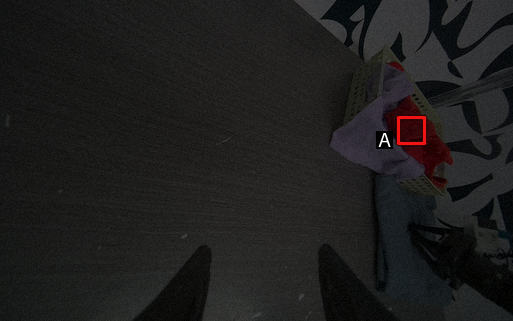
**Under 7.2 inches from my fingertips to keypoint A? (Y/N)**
N

